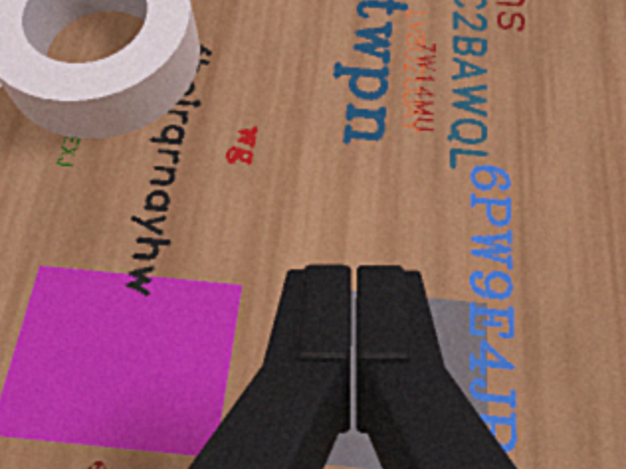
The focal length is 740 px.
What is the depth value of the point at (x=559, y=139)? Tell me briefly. Looks like 196 mm.
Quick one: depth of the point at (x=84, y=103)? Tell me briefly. 180 mm or so.
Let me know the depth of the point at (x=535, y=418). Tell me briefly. Close to 169 mm.
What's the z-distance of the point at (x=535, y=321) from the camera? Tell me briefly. I'd say 177 mm.
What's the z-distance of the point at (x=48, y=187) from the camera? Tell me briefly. Depth: 191 mm.
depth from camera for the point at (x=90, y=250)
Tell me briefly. Depth: 184 mm.
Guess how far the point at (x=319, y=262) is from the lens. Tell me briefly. It's about 183 mm away.
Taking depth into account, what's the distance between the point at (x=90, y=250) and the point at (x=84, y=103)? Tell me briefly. Approximately 36 mm.
